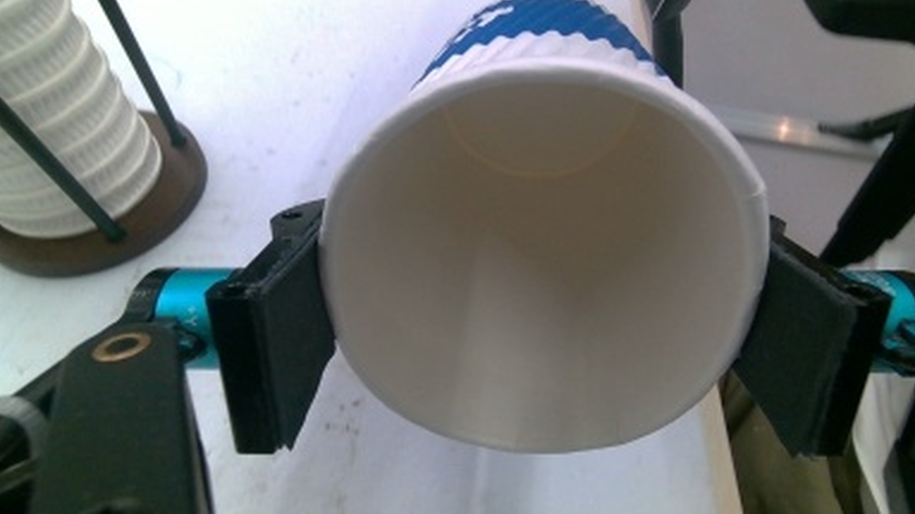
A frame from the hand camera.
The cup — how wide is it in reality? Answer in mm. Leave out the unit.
71
